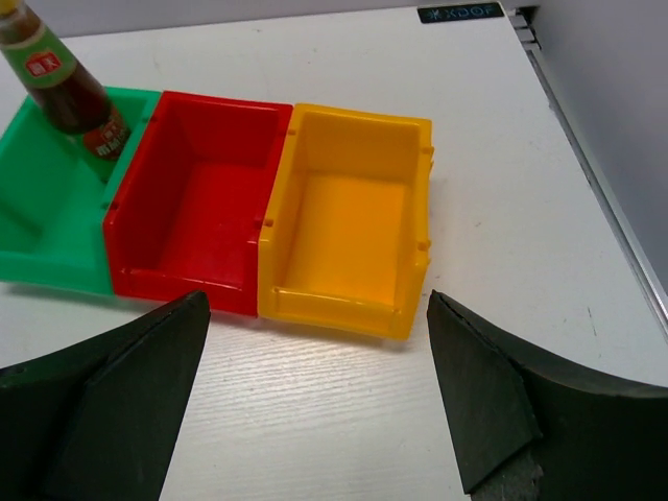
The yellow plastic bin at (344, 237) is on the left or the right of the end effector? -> right
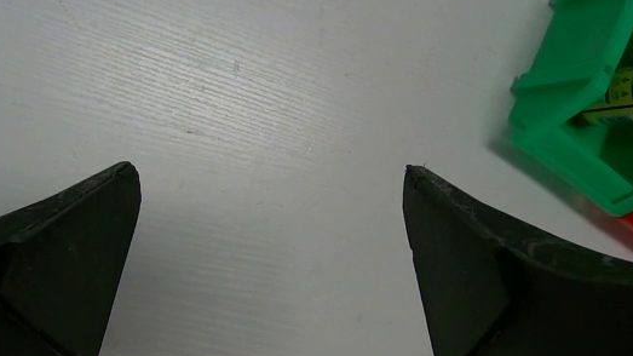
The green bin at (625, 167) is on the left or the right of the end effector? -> right
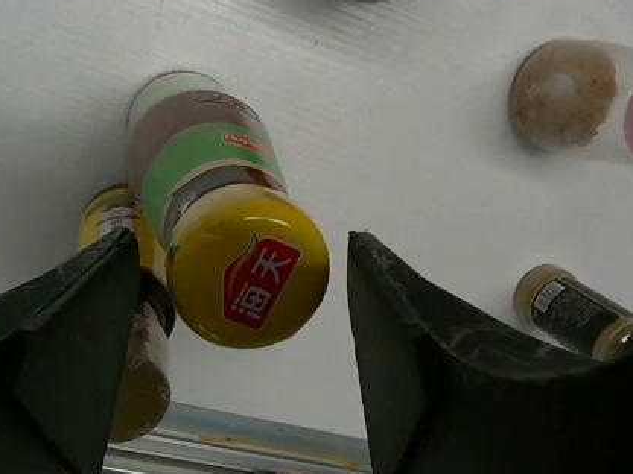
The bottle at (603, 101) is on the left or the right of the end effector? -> right
